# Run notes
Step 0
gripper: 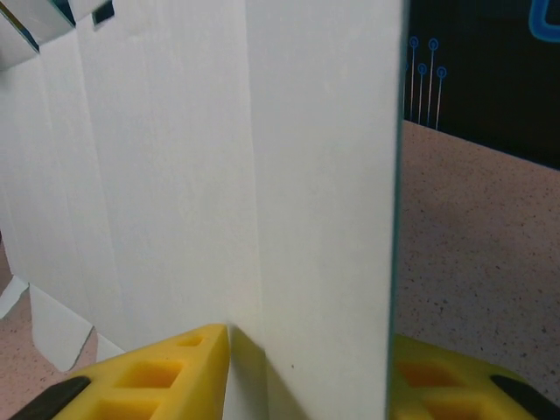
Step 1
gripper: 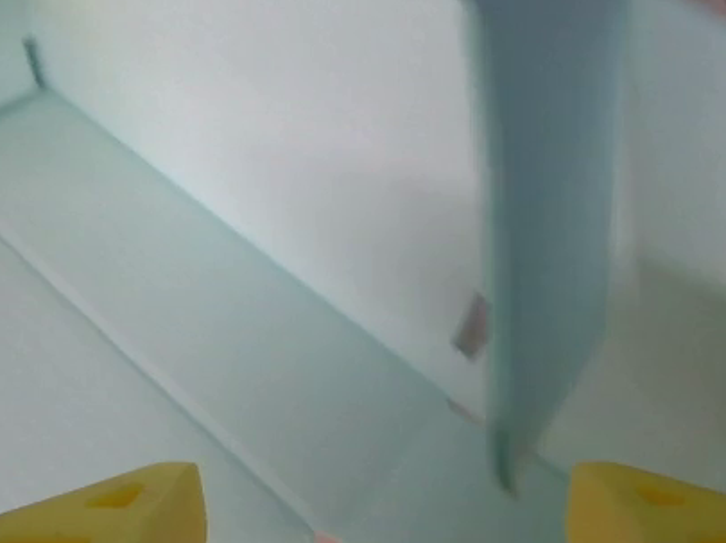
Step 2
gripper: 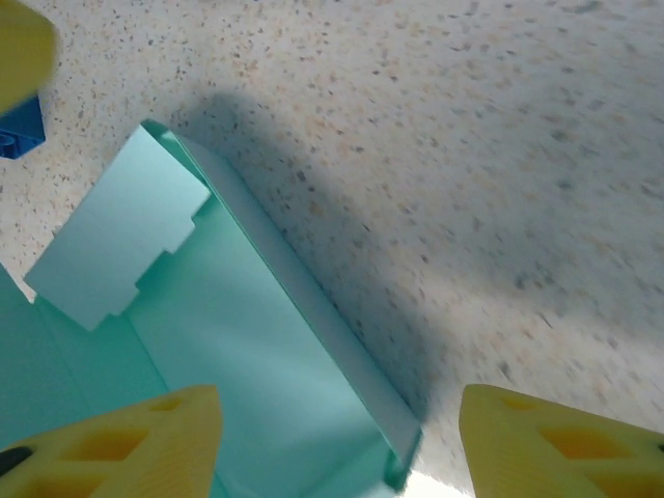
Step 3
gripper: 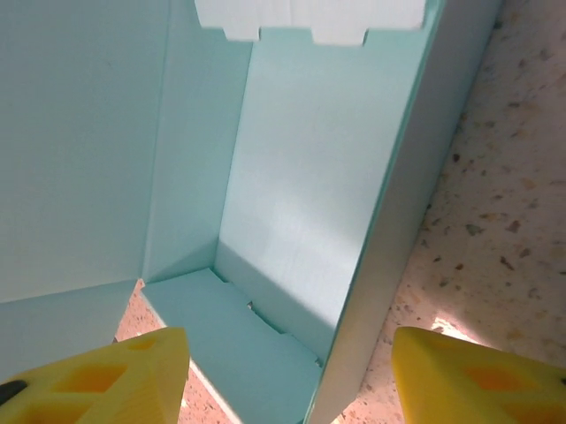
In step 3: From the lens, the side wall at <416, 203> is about 4 inches away.
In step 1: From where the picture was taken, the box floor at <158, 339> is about 6 inches away.
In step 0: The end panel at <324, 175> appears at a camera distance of 2 inches.
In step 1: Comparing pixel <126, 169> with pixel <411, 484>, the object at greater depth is pixel <126, 169>.
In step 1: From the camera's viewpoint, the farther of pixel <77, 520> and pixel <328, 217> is pixel <328, 217>.
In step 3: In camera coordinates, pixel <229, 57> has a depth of 6 inches.
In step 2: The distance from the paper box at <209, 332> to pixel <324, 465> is 3 inches.
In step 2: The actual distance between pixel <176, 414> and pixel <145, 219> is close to 5 inches.
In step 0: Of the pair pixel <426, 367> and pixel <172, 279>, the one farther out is pixel <172, 279>.
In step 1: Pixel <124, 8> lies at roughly 6 inches from the camera.
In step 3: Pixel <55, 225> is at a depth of 5 inches.
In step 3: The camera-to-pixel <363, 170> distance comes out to 5 inches.
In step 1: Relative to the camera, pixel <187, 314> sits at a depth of 6 inches.
